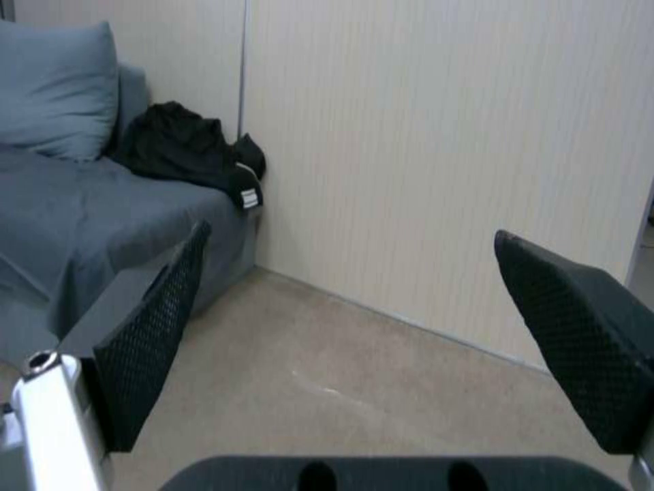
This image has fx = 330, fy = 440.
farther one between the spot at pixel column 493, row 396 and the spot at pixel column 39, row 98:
the spot at pixel column 39, row 98
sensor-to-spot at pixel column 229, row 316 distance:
108.4 centimetres
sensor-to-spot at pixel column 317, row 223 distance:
127.0 centimetres
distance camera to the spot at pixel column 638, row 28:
85.8 centimetres
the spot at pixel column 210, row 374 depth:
85.3 centimetres
